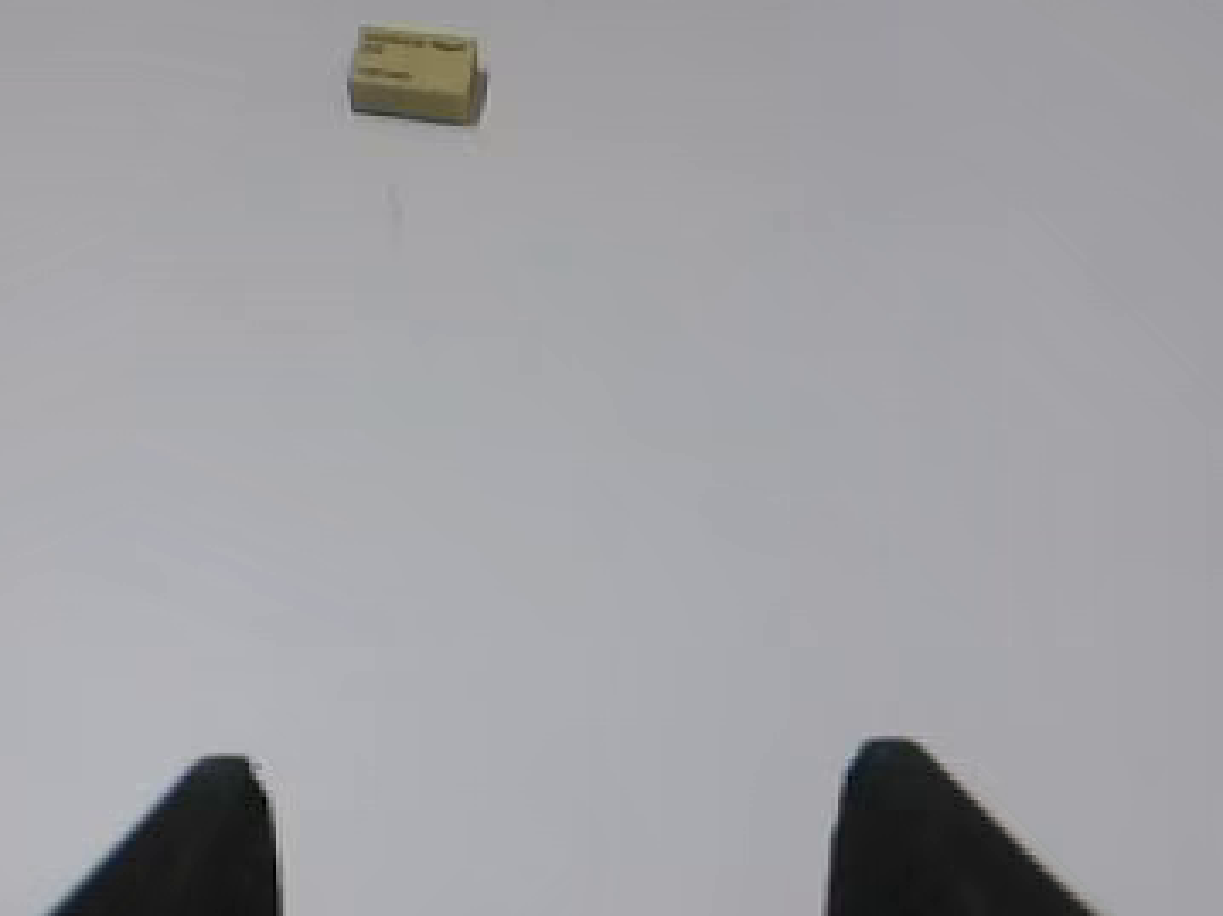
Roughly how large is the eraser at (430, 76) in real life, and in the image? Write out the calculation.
True size ≈ 3.3 cm
Edge pixels: (352, 66), (477, 82)
Apparent size = √((477 - 352)² + (82 - 66)²) = 126 px
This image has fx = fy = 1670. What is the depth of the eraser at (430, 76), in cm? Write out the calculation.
Distance from the camera = focal length × true size / apparent size = 1670 × 3.3 / 126 = 43.7 cm
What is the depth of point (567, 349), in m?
0.402
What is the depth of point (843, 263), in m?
0.417
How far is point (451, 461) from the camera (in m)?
0.385
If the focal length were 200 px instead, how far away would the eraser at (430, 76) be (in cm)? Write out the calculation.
Distance from the camera = focal length × true size / apparent size = 200 × 3.3 / 126 = 5.2 cm
